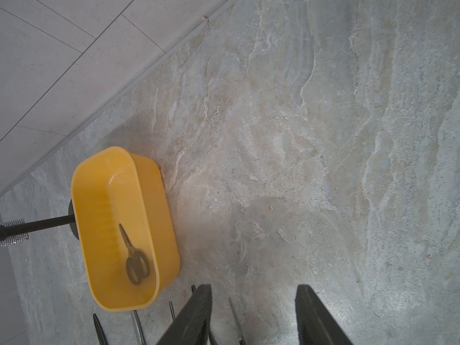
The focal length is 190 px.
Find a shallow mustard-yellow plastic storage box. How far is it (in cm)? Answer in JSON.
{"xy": [118, 193], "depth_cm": 40.6}
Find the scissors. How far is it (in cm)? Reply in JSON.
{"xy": [137, 267], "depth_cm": 38.6}
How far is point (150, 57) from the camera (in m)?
0.381
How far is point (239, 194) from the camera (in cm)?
31.8
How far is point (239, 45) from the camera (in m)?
0.312
